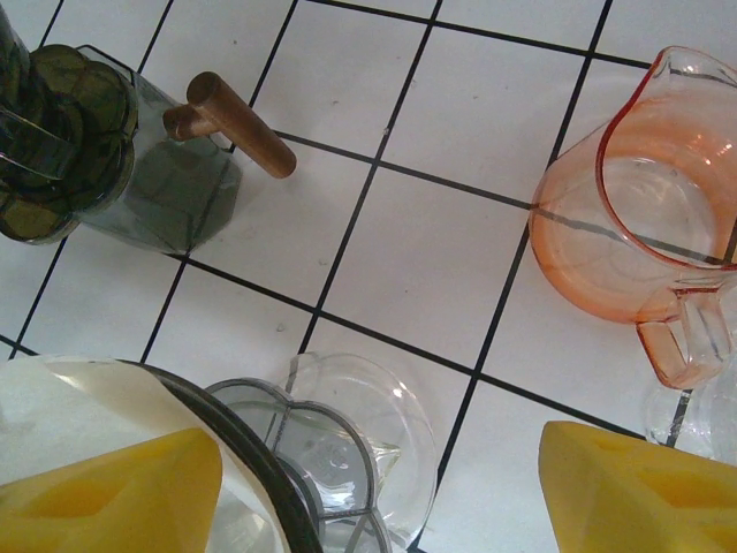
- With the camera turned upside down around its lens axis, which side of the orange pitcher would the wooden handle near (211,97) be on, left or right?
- right
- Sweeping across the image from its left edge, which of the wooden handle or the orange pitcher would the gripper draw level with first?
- the wooden handle
